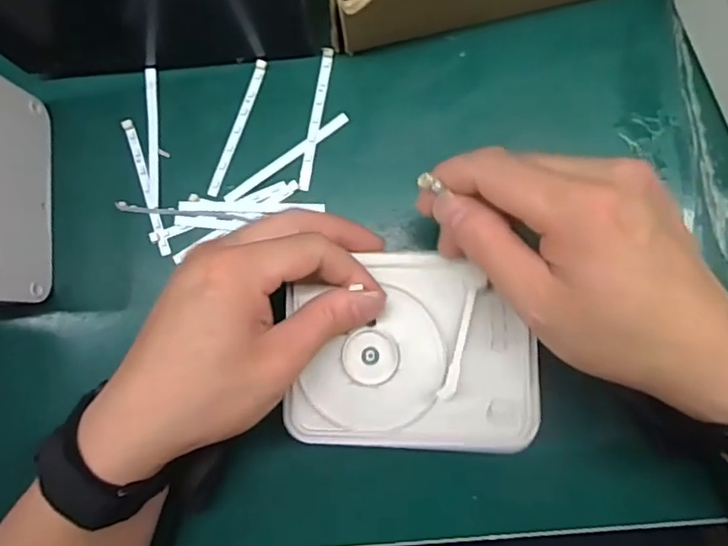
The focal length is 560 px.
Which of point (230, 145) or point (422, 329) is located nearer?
point (422, 329)

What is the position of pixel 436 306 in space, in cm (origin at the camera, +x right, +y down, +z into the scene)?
(3.7, 1.7, 29.0)

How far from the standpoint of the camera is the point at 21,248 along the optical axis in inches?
12.35

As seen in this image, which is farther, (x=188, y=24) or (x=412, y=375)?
(x=188, y=24)

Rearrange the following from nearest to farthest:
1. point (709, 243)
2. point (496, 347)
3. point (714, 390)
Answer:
point (714, 390) < point (496, 347) < point (709, 243)

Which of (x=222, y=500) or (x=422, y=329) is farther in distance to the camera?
(x=222, y=500)

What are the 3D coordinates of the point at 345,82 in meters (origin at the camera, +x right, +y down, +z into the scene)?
(-0.011, -0.117, 0.342)

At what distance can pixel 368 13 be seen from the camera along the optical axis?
12.74 inches

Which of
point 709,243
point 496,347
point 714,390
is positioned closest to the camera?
point 714,390

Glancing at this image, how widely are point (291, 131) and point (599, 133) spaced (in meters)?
0.180

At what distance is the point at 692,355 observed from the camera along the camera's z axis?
0.217 meters

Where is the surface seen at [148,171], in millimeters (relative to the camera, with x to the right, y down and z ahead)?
(-135, -63, 343)

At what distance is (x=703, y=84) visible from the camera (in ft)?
1.087

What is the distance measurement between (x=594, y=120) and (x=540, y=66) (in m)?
0.044

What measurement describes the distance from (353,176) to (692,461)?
0.802 ft

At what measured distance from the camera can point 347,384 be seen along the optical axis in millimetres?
286

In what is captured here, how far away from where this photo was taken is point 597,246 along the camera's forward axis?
21.0 cm

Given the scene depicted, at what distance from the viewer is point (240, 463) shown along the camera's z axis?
0.332 m

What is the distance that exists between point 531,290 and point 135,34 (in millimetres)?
287

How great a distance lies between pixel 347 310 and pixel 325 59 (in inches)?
6.62

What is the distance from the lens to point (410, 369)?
0.288m

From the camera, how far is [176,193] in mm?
340

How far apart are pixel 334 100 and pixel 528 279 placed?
0.176 metres
